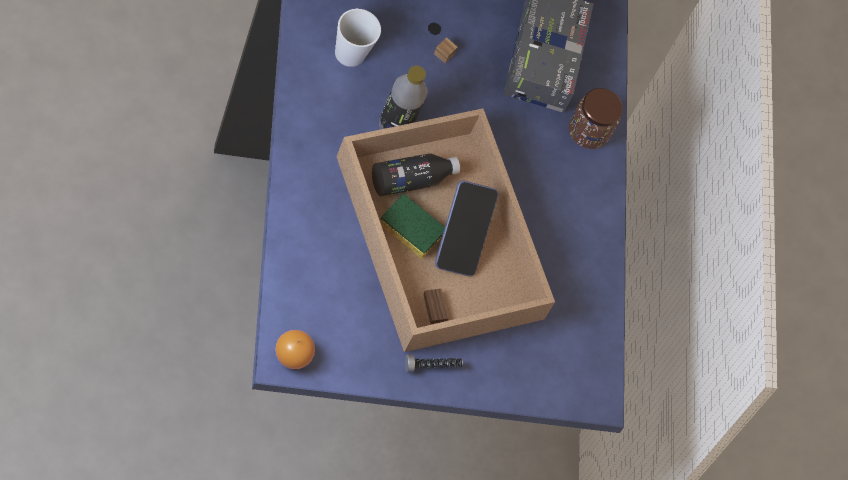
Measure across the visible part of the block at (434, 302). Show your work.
Actual size ≈ 5.6 cm
Endpoints: (432, 290), (439, 322)
Apparent size = √((439 - 432)² + (322 - 290)²) = 33 px
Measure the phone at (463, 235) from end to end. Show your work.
Actual size ≈ 15.8 cm
Endpoints: (453, 272), (479, 184)
Apparent size = √((479 - 453)² + (272 - 184)²) = 92 px
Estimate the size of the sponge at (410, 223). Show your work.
Actual size ≈ 9.9 cm
Endpoints: (390, 207), (434, 243)
Apparent size = √((434 - 390)² + (243 - 207)²) = 57 px
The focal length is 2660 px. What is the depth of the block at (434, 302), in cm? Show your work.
Depth = focal length × actual size / apparent size = 2660 × 5.6 / 33 = 451.4 cm
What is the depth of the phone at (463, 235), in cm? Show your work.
Depth = focal length × actual size / apparent size = 2660 × 15.8 / 92 = 456.8 cm
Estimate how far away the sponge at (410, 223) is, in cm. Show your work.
Depth = focal length × actual size / apparent size = 2660 × 9.9 / 57 = 462.0 cm
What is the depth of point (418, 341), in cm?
447.0
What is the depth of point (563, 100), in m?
4.73
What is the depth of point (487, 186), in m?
4.56
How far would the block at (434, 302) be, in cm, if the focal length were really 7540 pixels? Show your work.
Depth = focal length × actual size / apparent size = 7540 × 5.6 / 33 = 1279.5 cm
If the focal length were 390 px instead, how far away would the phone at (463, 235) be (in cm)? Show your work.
Depth = focal length × actual size / apparent size = 390 × 15.8 / 92 = 67.0 cm
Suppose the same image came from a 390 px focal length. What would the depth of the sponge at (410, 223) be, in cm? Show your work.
Depth = focal length × actual size / apparent size = 390 × 9.9 / 57 = 67.7 cm
